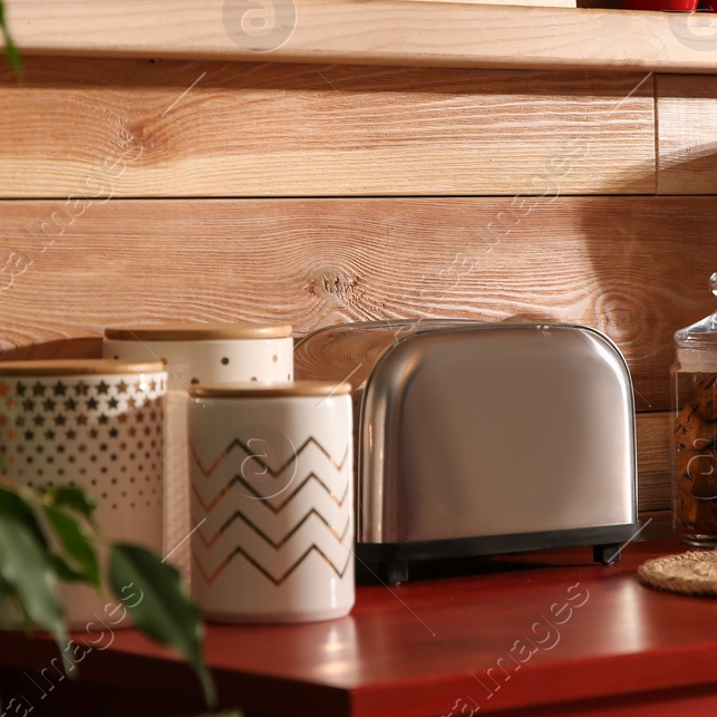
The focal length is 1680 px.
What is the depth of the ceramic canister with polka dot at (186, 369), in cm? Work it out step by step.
Edge pixels: (184, 326), (186, 582)
Physical size ≈ 18.7 cm
Size in pixels = √((186 − 184)² + (582 − 326)²) = 256 px
Depth = focal length × physical size / size in pixels = 1680 × 18.7 / 256 = 122.7 cm
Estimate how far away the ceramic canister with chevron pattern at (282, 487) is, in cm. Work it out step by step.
Edge pixels: (274, 384), (274, 622)
Physical size ≈ 15.7 cm
Size in pixels = 622 − 384 = 238 px
Depth = focal length × physical size / size in pixels = 1680 × 15.7 / 238 = 110.8 cm
